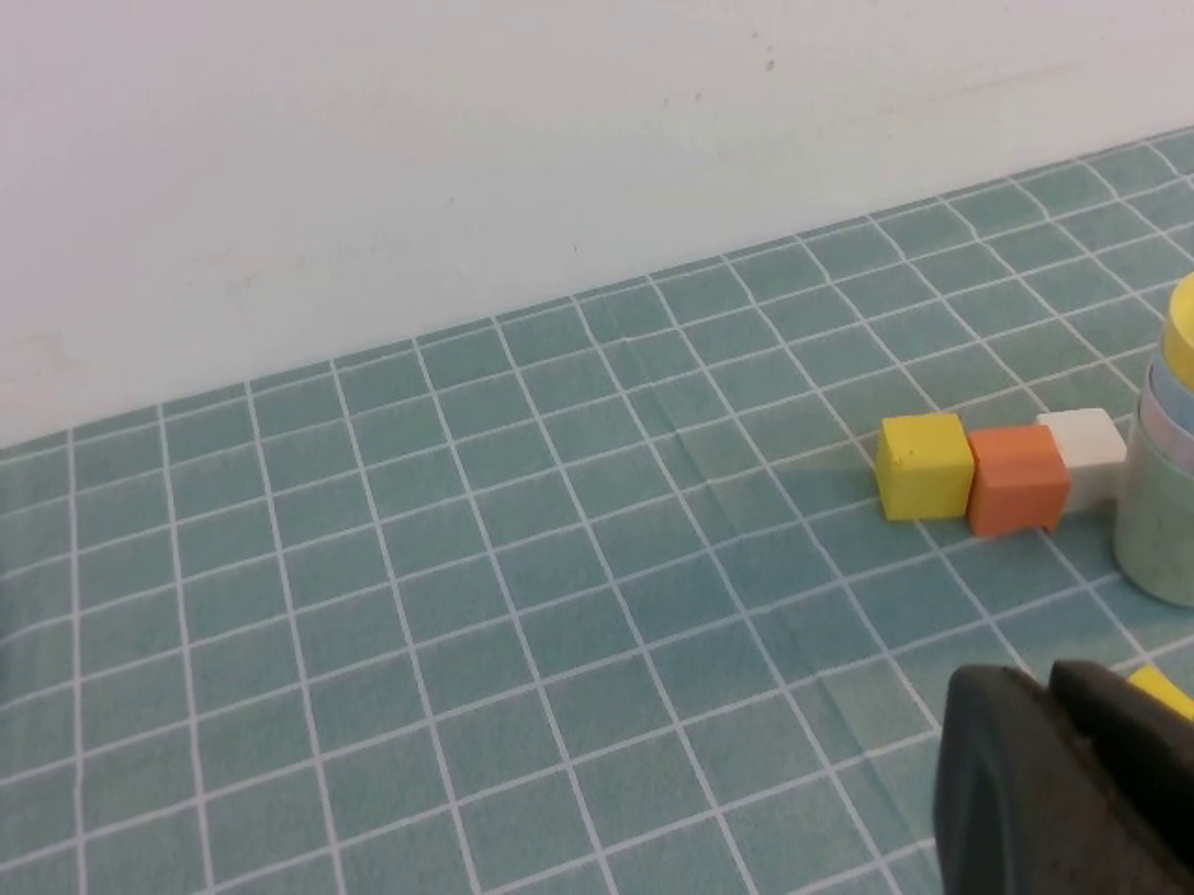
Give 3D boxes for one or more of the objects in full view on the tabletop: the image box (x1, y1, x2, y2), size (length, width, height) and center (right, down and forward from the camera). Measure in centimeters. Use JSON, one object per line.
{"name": "orange cube", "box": [966, 425, 1071, 537], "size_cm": [4.1, 3.2, 3.9], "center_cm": [18.8, 1.9, 52.1]}

